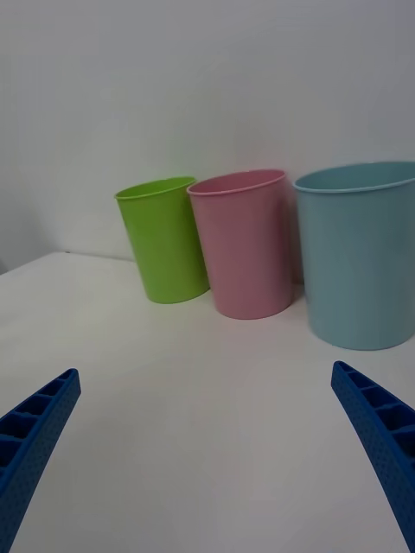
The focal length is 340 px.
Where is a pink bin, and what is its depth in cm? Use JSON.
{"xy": [242, 231], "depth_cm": 51.0}
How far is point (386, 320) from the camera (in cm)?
43.7
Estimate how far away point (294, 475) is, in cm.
32.0
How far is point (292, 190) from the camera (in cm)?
59.6
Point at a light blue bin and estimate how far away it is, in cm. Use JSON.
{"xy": [358, 240], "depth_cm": 39.6}
